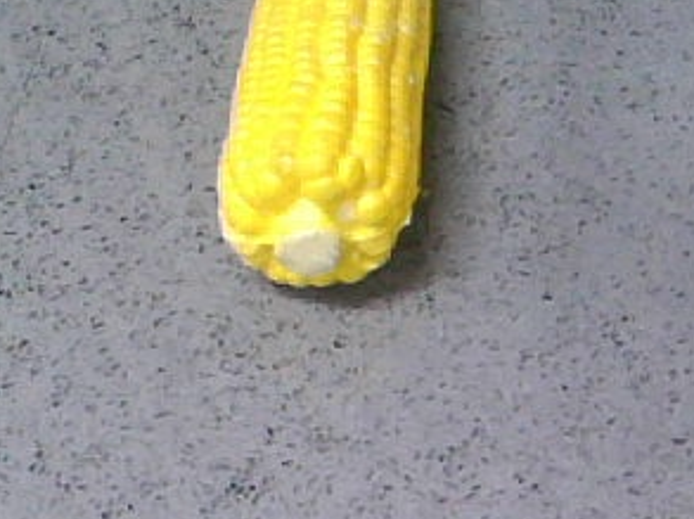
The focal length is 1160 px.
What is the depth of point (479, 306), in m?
0.300
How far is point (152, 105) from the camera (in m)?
0.340
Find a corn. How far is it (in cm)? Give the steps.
Location: (325, 133)
Endpoints: (241, 70), (423, 85)
Span in the image = √((423 − 241)² + (85 − 70)²) = 183 px
Real span ≈ 4.5 cm
Distance from the camera = focal length × real span ÷ span in the image = 1160 × 4.5 ÷ 183 = 28.5 cm
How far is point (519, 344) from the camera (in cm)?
29.3
